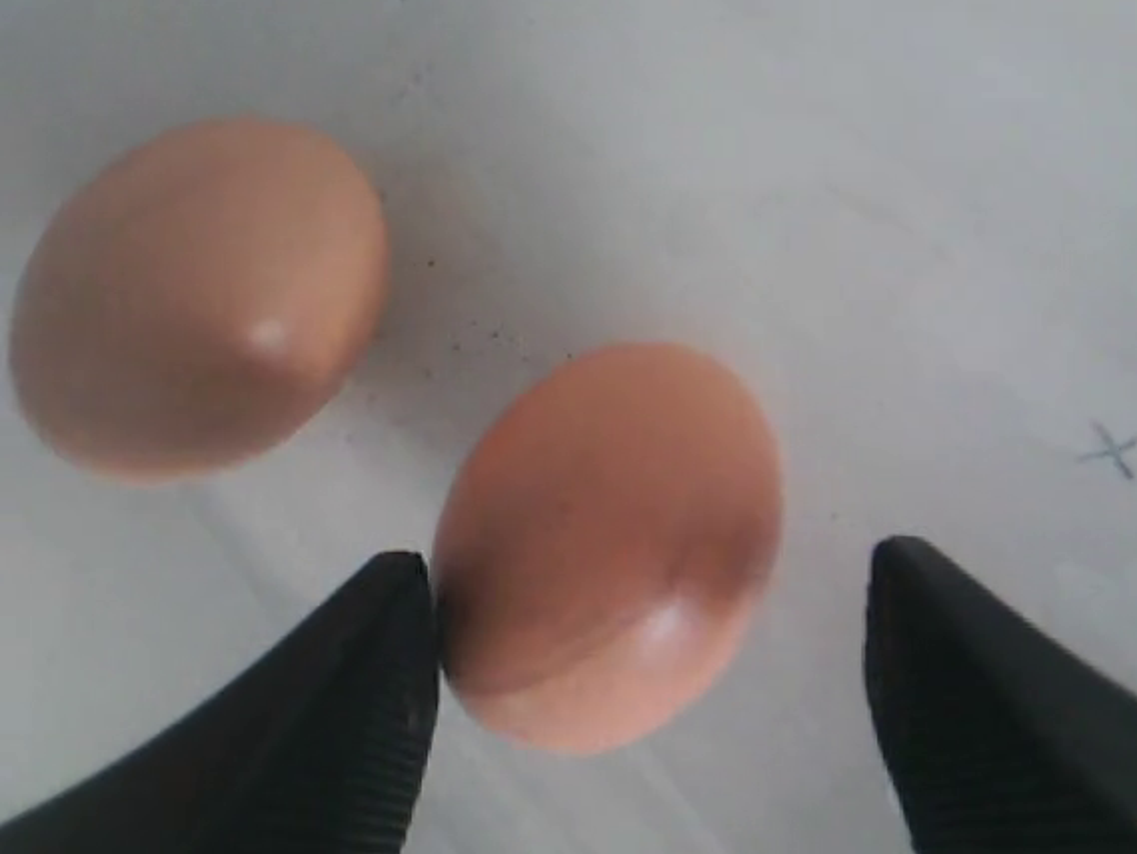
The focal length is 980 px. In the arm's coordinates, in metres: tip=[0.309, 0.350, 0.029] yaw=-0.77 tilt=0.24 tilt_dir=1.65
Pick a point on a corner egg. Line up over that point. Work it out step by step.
Corner egg: at (200, 293)
Where the gripper would land: (649, 621)
Gap right in the image ≈ -0.060 m
Gap up in the image ≈ 0.038 m
Image right, in the arm's axes = (cos(yaw), sin(yaw)) = (cos(-0.77), sin(-0.77)) = (0.718, -0.696)
Image up, in the arm's axes = (-sin(yaw), cos(yaw)) = (0.696, 0.718)
Move = gap right · image right + gap up · image up = -0.060 · (0.718, -0.696) + 0.038 · (0.696, 0.718) = (-0.017, 0.069) m
Goal = tip + move = (0.309, 0.350) + (-0.017, 0.069) = (0.292, 0.419) m
Length of the move = √((-0.017)² + 0.069²) = 0.071 m
Lined up before the move (within 0.02 m)? 0.071 ≥ 0.02, so no
